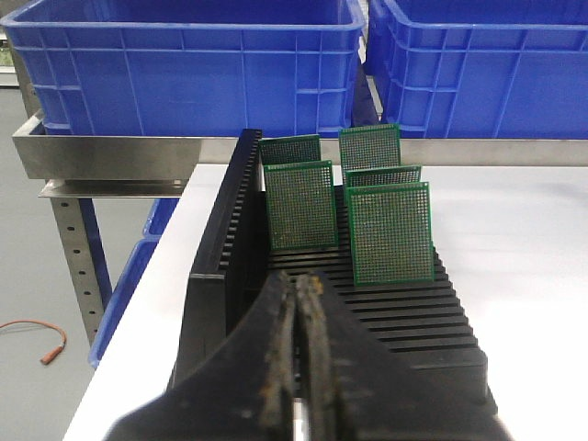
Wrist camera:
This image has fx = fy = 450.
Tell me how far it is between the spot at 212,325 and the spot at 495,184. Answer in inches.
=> Just about 17.1in.
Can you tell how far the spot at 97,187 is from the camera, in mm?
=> Estimated at 642mm.
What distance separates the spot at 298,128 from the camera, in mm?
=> 588mm or so.
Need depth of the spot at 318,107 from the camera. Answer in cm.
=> I'd estimate 56.7cm.
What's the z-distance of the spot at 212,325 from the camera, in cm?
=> The depth is 26.3cm.
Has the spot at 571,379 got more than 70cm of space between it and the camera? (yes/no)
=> no
